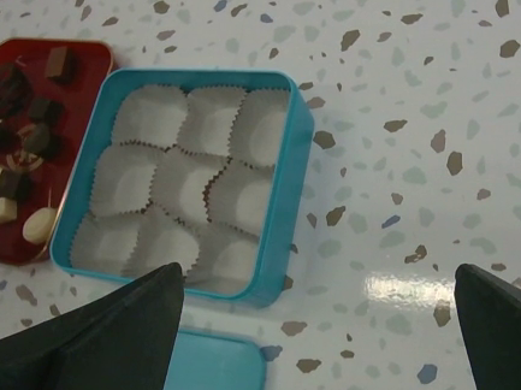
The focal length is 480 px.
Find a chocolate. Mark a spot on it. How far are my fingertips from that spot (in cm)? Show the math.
Where the fingertips would meet: at (317, 276), depth ≈ 14.9 cm
Chocolate: at (60, 66), depth ≈ 48.7 cm
Forward = object depth - fingertip depth = 48.7 - 14.9 = 33.8 cm
Right of the fingertips ≈ -27.1 cm
Down from the fingertips ≈ -17.7 cm
Distance = √(forward² + right² + down²) = √(33.8² + (-27.1)² + (-17.7)²) = 46.8 cm
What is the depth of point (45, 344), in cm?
8.3
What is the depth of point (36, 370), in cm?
7.4
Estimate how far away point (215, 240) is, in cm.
38.8
